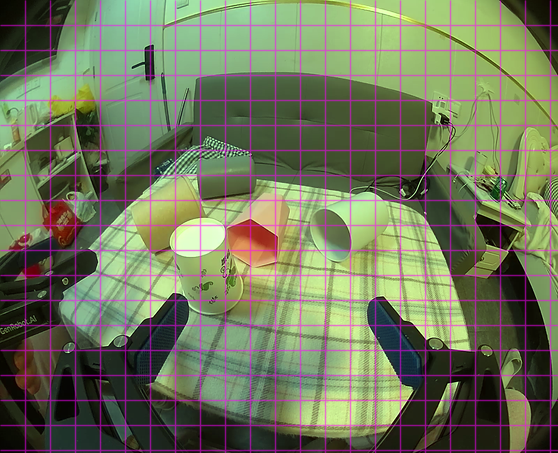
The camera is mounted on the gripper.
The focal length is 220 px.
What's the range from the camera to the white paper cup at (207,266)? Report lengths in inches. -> 6.8 inches
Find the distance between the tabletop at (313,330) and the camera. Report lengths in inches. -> 7.9 inches
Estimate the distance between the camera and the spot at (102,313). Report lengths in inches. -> 7.2 inches
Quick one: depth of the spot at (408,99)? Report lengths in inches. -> 25.9 inches
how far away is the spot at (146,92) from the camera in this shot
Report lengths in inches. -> 38.8 inches
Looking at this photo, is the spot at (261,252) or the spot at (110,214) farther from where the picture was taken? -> The spot at (110,214)
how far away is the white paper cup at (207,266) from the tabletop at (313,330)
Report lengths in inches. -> 4.8 inches
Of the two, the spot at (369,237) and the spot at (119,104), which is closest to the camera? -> The spot at (369,237)
